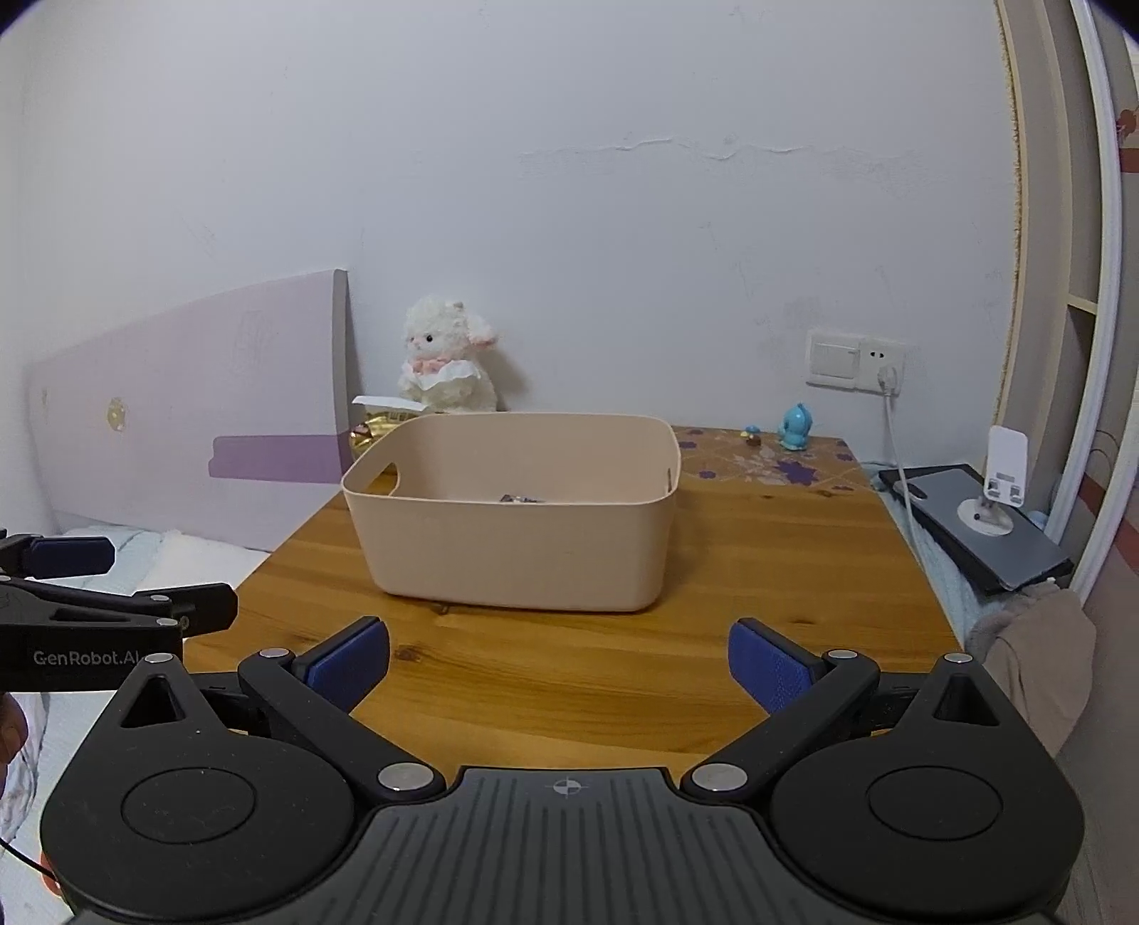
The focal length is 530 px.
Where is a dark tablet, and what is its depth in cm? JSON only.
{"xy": [1010, 558], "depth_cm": 53.9}
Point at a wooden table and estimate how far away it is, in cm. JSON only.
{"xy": [768, 571], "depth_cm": 50.5}
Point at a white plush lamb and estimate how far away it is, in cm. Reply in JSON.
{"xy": [444, 356], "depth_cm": 76.4}
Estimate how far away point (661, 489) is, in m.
0.55
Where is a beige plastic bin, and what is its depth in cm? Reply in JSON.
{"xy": [511, 548], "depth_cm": 41.8}
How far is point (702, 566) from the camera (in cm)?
51.8
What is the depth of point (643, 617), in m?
0.46
